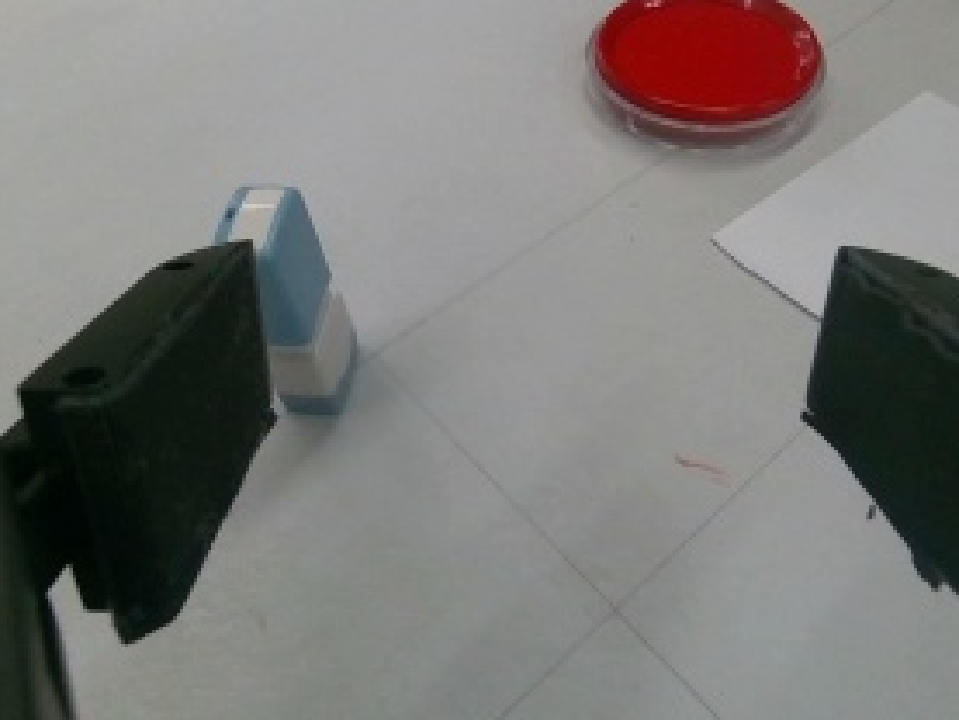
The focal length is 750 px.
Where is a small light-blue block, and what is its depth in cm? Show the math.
Pixel: (264, 216)
Edges: (243, 189), (314, 331)
Apparent size = √((314 − 243)² + (331 − 189)²) = 159 px
Real size ≈ 3.5 cm
Depth = focal length × real size / apparent size = 750 × 3.5 / 159 = 16.5 cm
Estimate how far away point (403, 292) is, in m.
0.219
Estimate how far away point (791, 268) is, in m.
0.217
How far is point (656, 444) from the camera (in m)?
0.187
